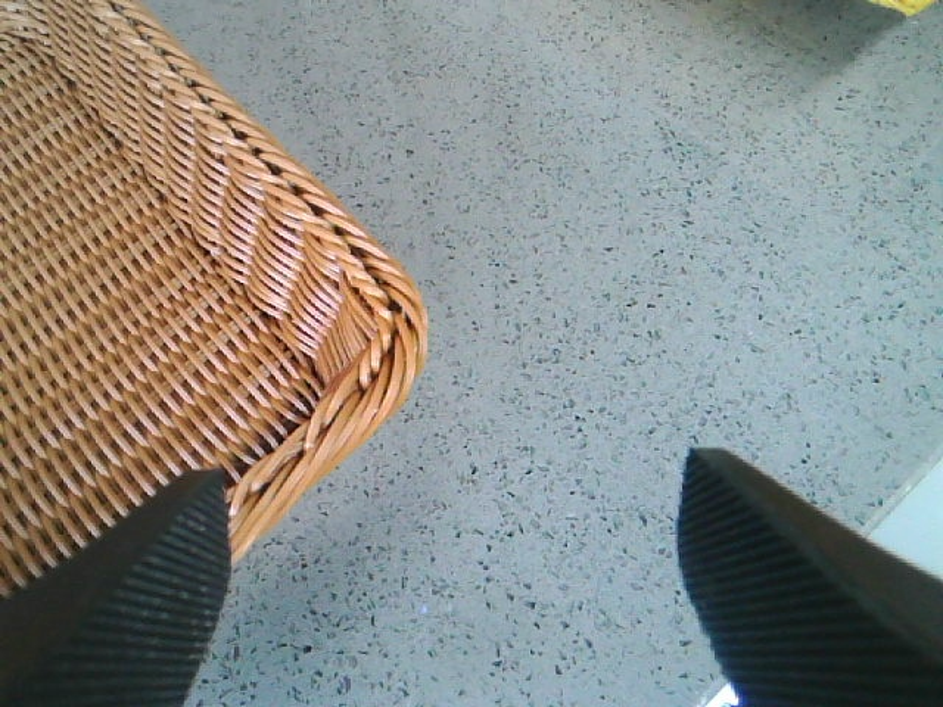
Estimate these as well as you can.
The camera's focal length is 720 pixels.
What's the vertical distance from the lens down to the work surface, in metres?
about 0.253 meters
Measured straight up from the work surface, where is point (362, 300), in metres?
about 0.061 meters
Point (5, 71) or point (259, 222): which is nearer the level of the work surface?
point (5, 71)
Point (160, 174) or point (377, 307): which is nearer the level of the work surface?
point (160, 174)
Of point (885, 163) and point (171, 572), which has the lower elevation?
point (885, 163)
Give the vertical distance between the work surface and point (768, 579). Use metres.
about 0.162 meters
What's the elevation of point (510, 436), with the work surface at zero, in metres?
about 0.000 meters
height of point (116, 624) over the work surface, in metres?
about 0.175 meters
